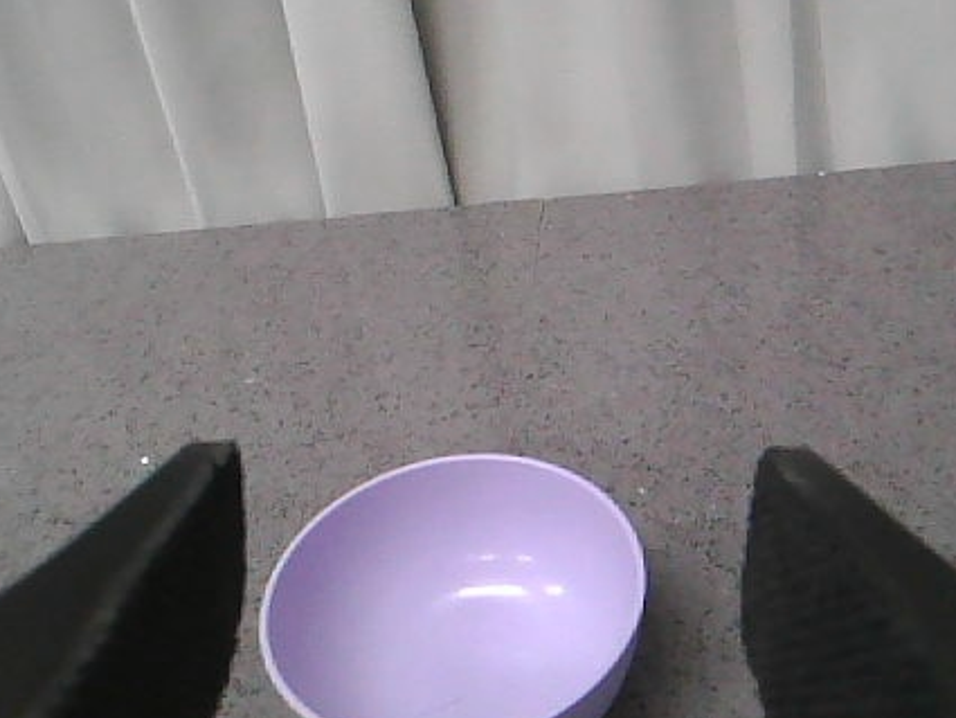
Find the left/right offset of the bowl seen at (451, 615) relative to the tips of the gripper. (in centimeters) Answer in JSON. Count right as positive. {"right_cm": -1.6}
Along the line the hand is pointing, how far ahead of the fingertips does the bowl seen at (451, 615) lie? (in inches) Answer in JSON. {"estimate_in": 9.8}
